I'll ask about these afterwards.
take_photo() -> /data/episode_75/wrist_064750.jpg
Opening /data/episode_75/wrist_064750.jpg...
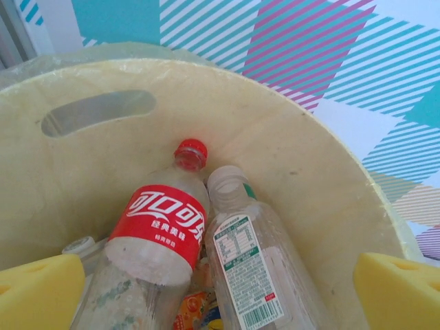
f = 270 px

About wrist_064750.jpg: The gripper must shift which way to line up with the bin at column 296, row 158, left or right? Right
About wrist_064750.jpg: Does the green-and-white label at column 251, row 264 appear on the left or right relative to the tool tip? Right
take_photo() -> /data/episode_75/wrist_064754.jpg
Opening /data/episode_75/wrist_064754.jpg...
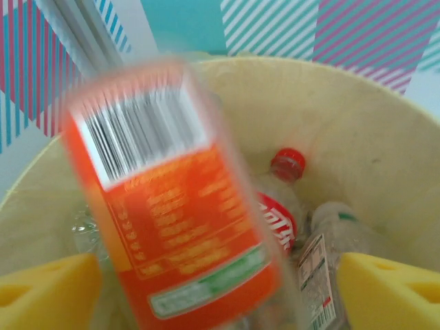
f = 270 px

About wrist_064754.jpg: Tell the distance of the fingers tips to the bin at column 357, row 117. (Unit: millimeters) Approx. 150 mm
